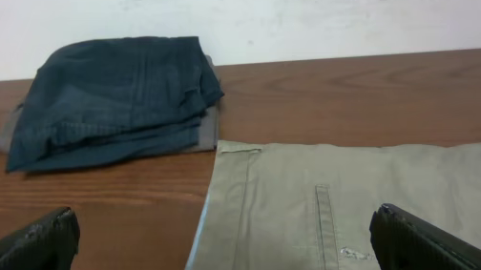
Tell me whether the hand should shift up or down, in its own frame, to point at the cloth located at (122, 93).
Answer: Shift down.
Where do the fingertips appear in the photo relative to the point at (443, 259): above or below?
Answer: In the photo, the fingertips are above the point at (443, 259).
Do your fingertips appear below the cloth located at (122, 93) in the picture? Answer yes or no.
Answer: Yes.
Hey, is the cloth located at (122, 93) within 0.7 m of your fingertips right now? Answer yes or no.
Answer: yes
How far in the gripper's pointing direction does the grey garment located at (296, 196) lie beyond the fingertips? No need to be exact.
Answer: That'd be 18 cm.
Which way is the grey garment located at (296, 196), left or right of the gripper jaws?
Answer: Right.
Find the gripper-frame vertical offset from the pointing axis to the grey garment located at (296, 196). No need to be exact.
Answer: The gripper should go 14 cm down.
